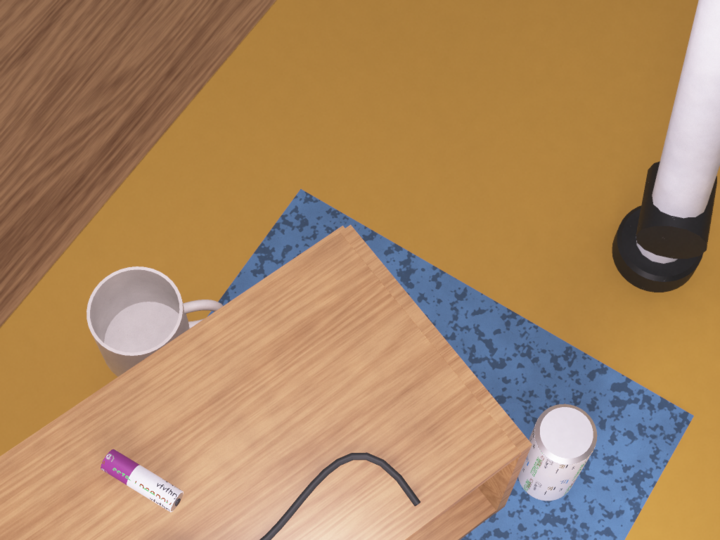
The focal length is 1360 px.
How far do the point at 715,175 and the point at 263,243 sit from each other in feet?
1.47

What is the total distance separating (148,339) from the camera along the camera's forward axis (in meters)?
1.31

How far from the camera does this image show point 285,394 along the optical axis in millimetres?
1084

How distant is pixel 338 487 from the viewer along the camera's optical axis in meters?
1.05

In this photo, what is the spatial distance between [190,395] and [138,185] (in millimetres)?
367

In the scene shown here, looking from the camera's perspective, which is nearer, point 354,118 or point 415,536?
point 415,536

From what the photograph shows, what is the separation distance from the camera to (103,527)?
1040 mm

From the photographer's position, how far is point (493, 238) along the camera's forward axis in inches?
53.74

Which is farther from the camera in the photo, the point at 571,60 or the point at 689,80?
the point at 571,60

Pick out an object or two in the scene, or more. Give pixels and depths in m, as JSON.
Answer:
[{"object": "can", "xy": [557, 451], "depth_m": 1.139}]

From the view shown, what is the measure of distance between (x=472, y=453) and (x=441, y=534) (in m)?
0.19

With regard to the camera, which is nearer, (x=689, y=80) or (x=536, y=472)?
(x=689, y=80)

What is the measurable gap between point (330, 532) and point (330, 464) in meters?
0.05

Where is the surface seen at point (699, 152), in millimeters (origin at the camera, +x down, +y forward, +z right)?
(-97, 1118, 280)

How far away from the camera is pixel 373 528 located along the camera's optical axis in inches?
41.00

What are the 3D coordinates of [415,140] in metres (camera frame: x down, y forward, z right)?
(-0.134, 1.409, 0.058)

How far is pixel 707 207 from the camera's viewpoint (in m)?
1.24

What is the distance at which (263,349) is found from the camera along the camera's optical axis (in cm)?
109.9
